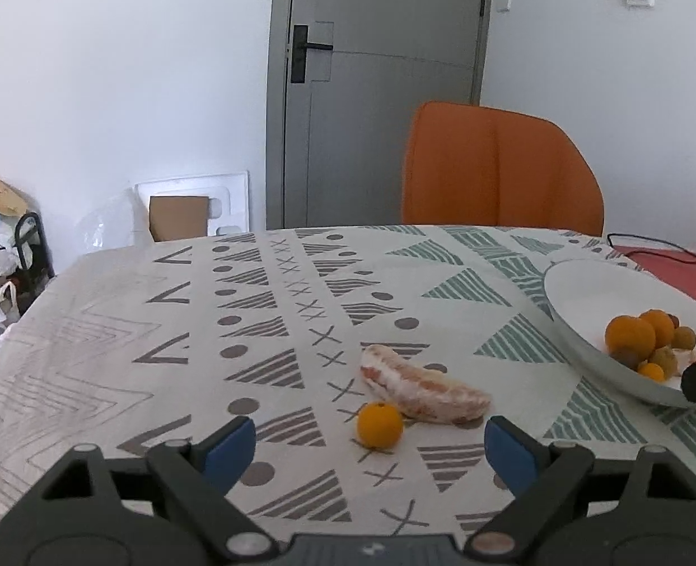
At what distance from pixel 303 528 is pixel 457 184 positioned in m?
0.679

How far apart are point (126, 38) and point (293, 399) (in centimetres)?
161.2

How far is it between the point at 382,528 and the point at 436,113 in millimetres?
721

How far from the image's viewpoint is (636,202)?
3.017 ft

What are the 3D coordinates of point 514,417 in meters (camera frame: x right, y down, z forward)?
(0.102, 0.081, 0.230)

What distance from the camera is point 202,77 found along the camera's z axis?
1.367 metres

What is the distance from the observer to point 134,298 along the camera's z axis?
33.7 cm

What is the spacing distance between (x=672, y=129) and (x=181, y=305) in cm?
111.4

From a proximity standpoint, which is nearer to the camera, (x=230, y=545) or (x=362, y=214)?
(x=230, y=545)

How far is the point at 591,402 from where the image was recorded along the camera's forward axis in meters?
0.238

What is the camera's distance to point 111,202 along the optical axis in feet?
4.404

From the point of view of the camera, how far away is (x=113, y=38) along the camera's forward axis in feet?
3.909

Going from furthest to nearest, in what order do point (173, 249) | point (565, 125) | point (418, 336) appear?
1. point (565, 125)
2. point (173, 249)
3. point (418, 336)

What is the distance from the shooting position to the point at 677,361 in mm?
253

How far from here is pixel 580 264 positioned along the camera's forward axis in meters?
0.358

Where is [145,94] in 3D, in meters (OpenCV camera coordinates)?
(-0.768, -0.728, 1.335)

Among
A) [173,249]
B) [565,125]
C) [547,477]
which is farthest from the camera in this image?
[565,125]

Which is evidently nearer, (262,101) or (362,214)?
(262,101)

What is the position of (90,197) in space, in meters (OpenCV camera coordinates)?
(-1.040, -0.368, 1.435)

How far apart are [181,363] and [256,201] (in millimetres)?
1448

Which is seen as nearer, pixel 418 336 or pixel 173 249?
pixel 418 336

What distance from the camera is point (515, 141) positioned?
79.0 cm

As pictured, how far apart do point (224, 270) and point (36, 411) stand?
21.9cm
